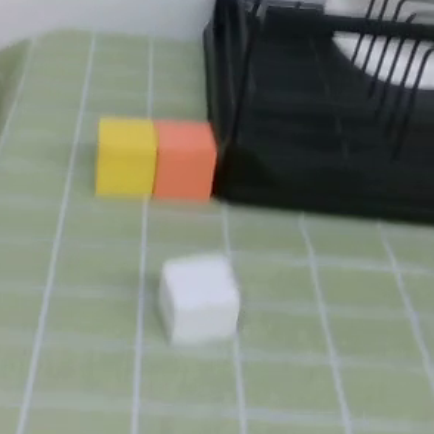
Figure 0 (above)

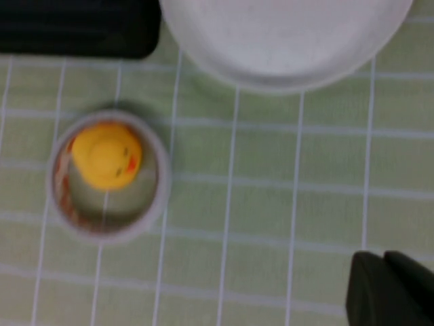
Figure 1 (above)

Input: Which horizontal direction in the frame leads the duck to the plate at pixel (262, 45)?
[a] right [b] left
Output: a
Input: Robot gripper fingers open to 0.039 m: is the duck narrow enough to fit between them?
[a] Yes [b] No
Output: b
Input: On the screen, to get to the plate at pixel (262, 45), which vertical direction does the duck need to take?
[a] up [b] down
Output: a
